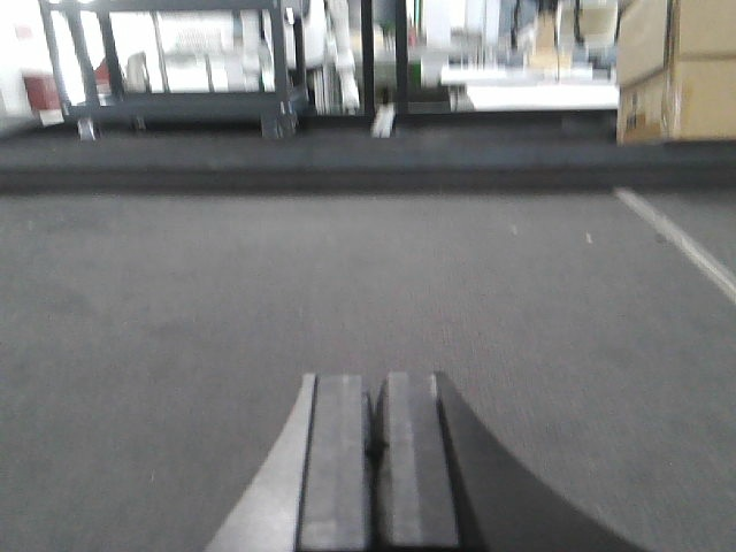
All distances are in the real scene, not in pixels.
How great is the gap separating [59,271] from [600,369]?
23.55 inches

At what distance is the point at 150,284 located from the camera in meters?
0.639

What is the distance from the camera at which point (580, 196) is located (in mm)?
873

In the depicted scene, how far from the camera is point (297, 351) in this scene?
50.7 cm

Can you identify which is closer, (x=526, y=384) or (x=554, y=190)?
(x=526, y=384)

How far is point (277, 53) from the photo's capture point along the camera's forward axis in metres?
1.502

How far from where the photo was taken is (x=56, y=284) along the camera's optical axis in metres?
0.645

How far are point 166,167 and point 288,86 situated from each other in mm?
693

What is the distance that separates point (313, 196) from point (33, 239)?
39.8cm

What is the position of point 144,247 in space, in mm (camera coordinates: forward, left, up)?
(744, 290, 12)

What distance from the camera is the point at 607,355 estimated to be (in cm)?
48.9

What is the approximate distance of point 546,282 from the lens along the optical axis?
618mm

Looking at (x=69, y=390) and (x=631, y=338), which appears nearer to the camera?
(x=69, y=390)

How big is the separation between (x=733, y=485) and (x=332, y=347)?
308 mm

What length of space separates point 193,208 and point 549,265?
1.758ft

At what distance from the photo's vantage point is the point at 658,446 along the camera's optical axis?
1.276 feet

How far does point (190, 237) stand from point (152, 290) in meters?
0.160

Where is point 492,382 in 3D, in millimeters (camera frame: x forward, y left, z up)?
(458, -101, -101)

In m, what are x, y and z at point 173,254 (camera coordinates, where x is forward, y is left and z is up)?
(0.717, 0.244, 0.003)

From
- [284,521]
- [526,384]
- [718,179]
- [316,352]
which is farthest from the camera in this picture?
[718,179]

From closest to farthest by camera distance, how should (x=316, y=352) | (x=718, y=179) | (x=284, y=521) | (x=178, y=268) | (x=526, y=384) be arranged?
(x=284, y=521), (x=526, y=384), (x=316, y=352), (x=178, y=268), (x=718, y=179)

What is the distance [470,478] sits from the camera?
0.081m
